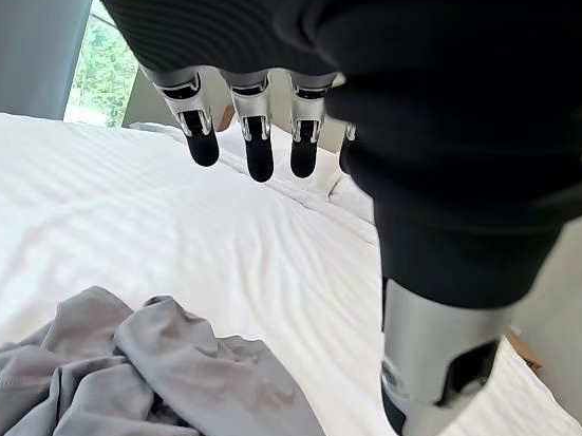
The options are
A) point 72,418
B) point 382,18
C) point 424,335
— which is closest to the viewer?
point 382,18

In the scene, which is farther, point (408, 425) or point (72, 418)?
point (72, 418)

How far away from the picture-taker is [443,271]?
6.1cm

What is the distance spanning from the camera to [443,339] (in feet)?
0.220

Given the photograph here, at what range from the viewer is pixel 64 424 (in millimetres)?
159

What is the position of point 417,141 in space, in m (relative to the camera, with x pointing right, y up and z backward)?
(0.020, 0.012, -0.052)

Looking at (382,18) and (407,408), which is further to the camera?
(407,408)

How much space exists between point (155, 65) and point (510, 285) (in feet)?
0.332

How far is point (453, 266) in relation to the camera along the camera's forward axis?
0.059 metres

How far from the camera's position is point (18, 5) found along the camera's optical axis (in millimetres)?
1212

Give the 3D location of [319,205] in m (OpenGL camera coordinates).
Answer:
(0.082, 0.036, -0.943)

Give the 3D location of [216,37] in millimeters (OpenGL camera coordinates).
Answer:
(-18, 43, -81)

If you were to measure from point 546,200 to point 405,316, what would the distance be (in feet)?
0.115

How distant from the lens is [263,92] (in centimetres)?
15.6

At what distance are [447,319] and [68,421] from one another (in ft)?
0.607

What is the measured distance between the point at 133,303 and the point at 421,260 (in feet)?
1.069

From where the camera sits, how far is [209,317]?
35.6cm

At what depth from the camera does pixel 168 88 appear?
13.3 centimetres

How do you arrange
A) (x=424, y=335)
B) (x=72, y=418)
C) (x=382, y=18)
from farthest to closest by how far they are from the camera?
(x=72, y=418) → (x=424, y=335) → (x=382, y=18)

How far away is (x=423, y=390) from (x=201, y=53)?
0.098 m

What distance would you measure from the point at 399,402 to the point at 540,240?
0.049m

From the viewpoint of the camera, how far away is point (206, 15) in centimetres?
7.5

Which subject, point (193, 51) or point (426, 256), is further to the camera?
point (193, 51)
